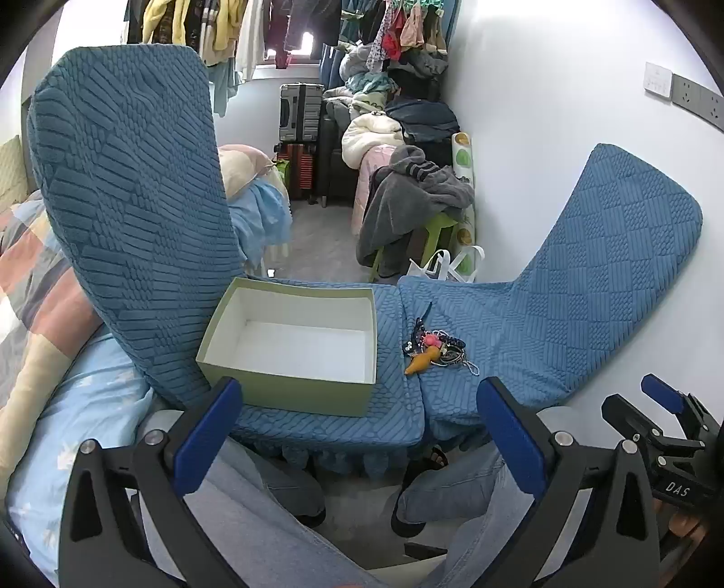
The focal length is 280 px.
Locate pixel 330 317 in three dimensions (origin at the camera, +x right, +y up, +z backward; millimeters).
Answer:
(-51, -33, -496)

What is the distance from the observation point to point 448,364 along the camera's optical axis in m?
0.487

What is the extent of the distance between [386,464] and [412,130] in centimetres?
135.1

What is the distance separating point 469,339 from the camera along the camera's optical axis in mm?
553

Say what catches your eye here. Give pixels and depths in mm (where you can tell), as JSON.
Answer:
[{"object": "orange carrot-shaped charm", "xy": [419, 362], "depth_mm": 465}, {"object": "open pale green box", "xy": [289, 393], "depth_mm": 352}, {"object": "patchwork cover", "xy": [26, 280]}, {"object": "chair backs", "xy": [130, 217], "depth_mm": 223}]

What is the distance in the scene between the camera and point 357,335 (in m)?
0.520

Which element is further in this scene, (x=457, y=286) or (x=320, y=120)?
(x=320, y=120)

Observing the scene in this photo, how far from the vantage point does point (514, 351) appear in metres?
0.548

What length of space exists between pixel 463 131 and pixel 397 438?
1408 mm

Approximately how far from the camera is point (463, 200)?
0.889m

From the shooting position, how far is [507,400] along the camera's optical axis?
0.089 meters

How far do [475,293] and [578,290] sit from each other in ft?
0.895

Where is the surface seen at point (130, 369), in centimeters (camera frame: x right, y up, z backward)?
(-29.4, -9.1, -26.0)

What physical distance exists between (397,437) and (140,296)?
39.7cm

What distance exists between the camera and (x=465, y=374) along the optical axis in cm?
48.5

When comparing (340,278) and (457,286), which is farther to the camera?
(340,278)

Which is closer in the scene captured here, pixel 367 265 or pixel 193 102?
pixel 193 102

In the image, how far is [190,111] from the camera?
29.2cm
